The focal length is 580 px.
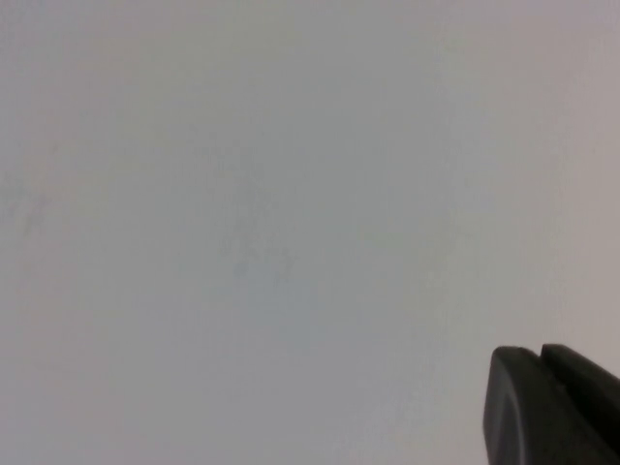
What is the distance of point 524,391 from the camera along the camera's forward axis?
0.090 meters

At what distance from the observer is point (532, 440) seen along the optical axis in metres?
0.077

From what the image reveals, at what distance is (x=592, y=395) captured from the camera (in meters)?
0.090
